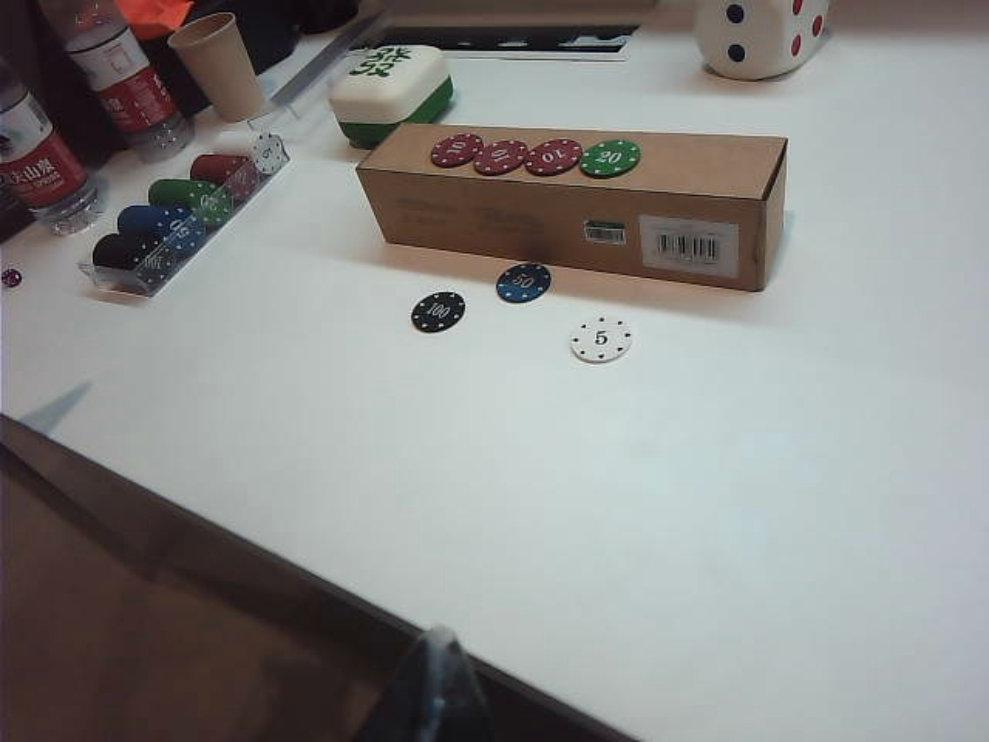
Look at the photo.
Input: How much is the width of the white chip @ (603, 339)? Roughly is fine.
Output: I'd estimate 4 centimeters.
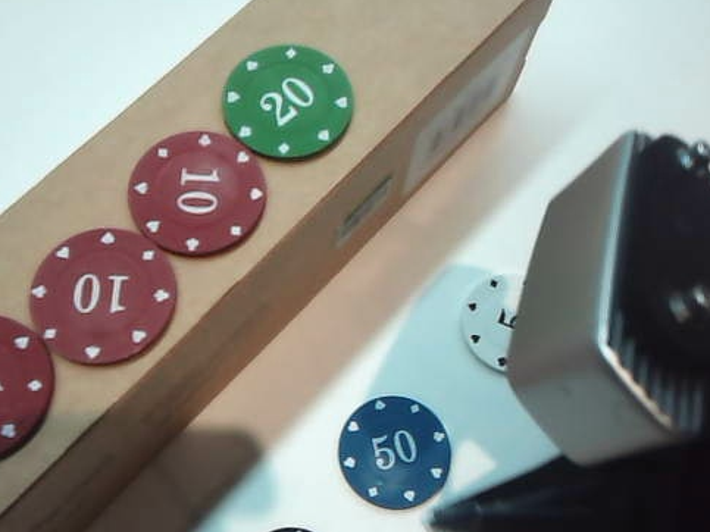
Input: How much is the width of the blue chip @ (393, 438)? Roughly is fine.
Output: I'd estimate 4 centimeters.
